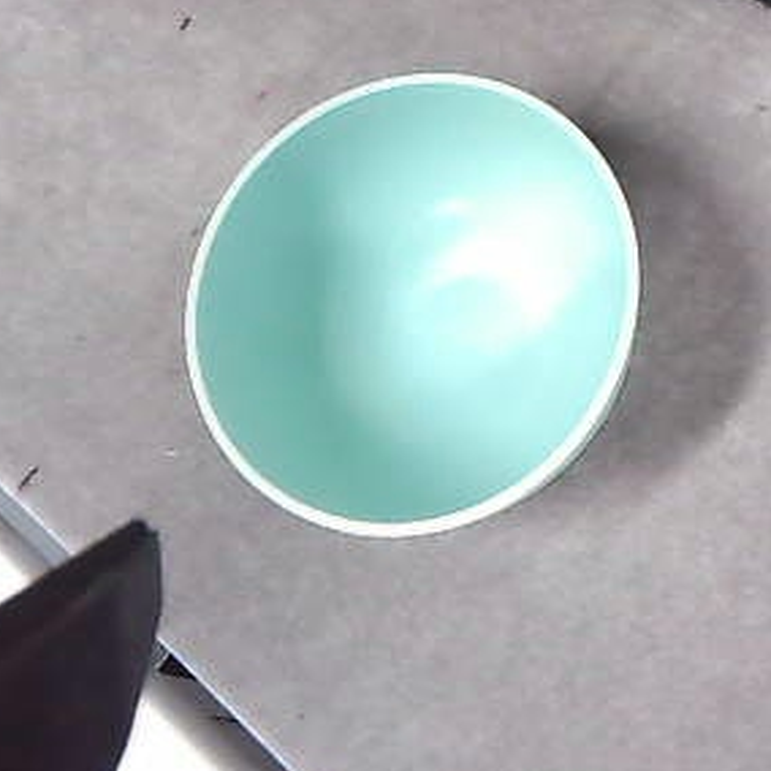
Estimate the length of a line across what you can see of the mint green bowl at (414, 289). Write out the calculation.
True size ≈ 11.9 cm
Opposite edges: (188, 305), (636, 305)
Size in pixels = 636 - 188 = 448 px
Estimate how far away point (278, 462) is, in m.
0.306
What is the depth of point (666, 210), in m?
0.353
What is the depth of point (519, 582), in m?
0.330
